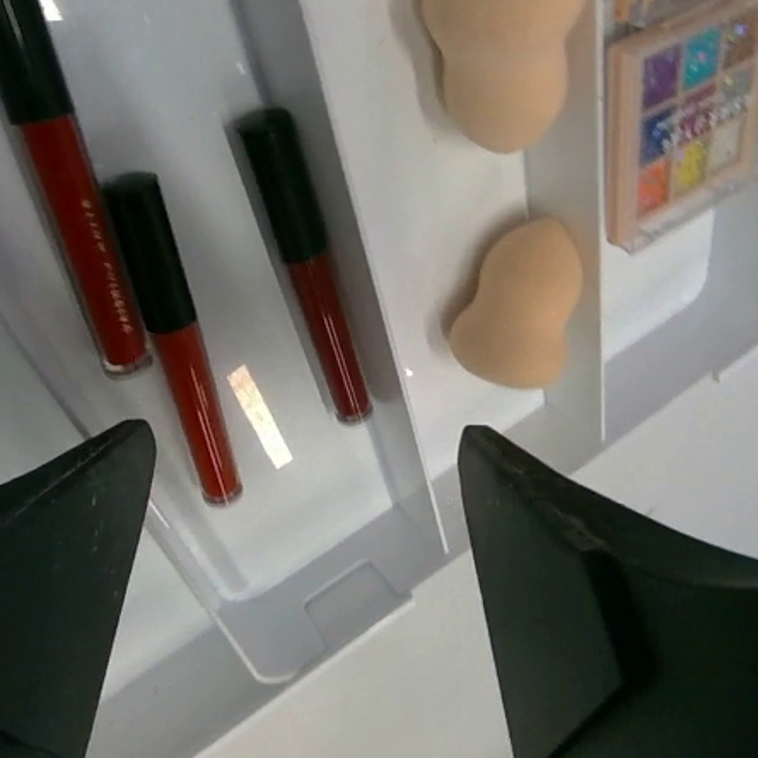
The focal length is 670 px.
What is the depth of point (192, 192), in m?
0.168
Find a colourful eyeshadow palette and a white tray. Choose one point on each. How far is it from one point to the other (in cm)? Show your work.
Colourful eyeshadow palette: at (688, 110), depth ≈ 22.0 cm
White tray: at (321, 622), depth ≈ 24.1 cm
Gap in the image plane ≈ 21.6 cm
Depth gap = 24.1 − 22.0 = 2.1 cm
Straight-line distance = √(gap in the image plane² + depth gap²) = √(21.6² + 2.1²) = 21.7 cm
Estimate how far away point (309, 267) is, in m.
0.182
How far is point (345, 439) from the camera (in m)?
0.237
